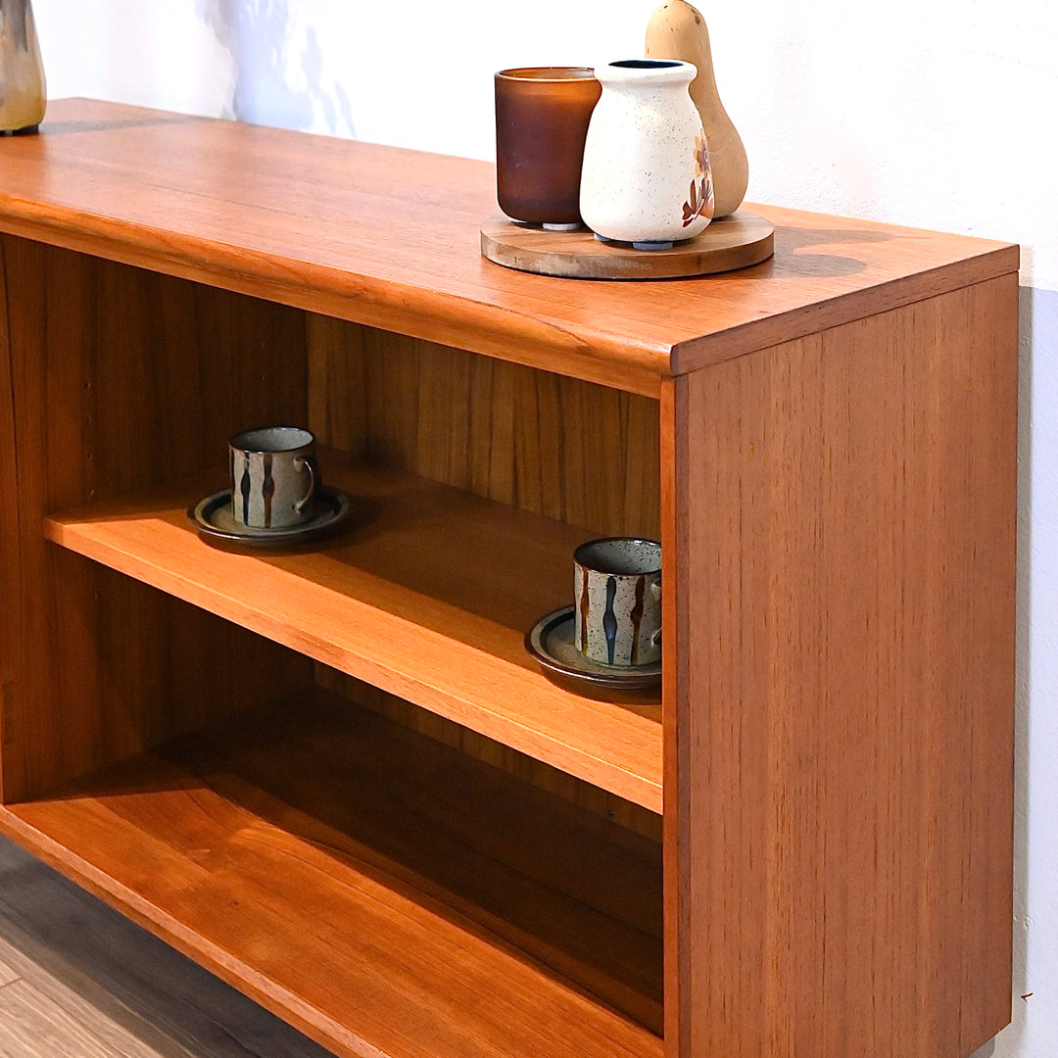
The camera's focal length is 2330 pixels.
- How long is the stoneware saucer near (289, 536) in reality (m)? Leave out the unit.
= 0.14
- For a 0.048m opening, is the speckled white vase near (647, 157) narrow enough? Answer yes or no.
= no
- What's the actual width across the amber glass tumbler (m)? Leave out the unit.
= 0.06
- What's the z-distance of the cup and saucer set near (607, 619) from the camera (m)? Leave out the unit.
= 1.74
- Check the length of the round wooden tray. Give it in m. Leave out the unit.
= 0.20
